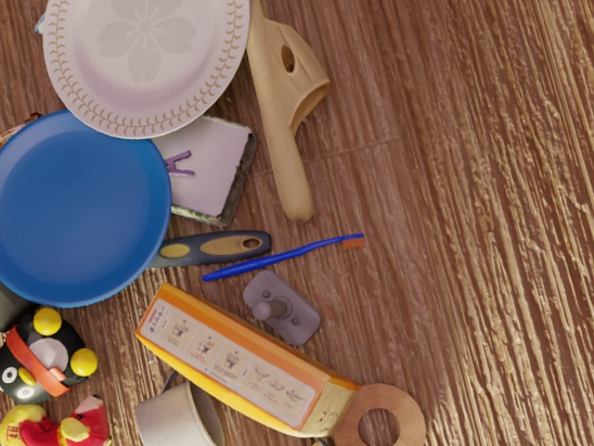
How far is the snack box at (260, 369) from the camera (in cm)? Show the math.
Opposite edges: (145, 311), (338, 420)
Physical span across the view ≈ 22.5 cm
Span in pixels = √((338 − 145)² + (420 − 311)²) = 222 px
Focal length ≈ 990 px
Depth = focal length × physical span ÷ span in pixels = 990 × 22.5 ÷ 222 = 100.3 cm
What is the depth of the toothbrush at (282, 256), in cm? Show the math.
Opposite edges: (203, 275), (364, 238)
Physical span across the view ≈ 18.1 cm
Span in pixels = √((364 − 203)² + (275 − 238)²) = 165 px
Depth = focal length × physical span ÷ span in pixels = 990 × 18.1 ÷ 165 = 108.6 cm
